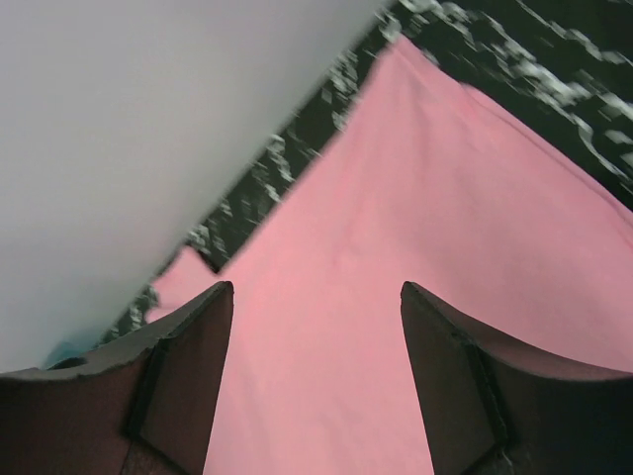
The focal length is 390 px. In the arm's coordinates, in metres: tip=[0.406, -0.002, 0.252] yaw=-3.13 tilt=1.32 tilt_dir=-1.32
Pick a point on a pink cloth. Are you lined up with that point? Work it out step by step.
Pink cloth: pixel (438, 193)
Where the gripper would land if lowered straight down: (512, 339)
Error right in the picture ≈ -0.043 m
Error up in the picture ≈ 0.143 m
Picture right, in the arm's axes = (cos(yaw), sin(yaw)) = (cos(-3.13), sin(-3.13)) = (-1.000, -0.012)
Picture up, in the arm's axes = (-sin(yaw), cos(yaw)) = (0.012, -1.000)
Move = error right × picture right + error up × picture up = -0.043 × (-1.000, -0.012) + 0.143 × (0.012, -1.000) = (0.045, -0.142) m
Goal = tip + move = (0.406, -0.002) + (0.045, -0.142) = (0.451, -0.144) m
Distance to move = √(0.045² + (-0.142)²) = 0.149 m
Lined up (within 0.02 m)? 0.149 ≥ 0.02, so no
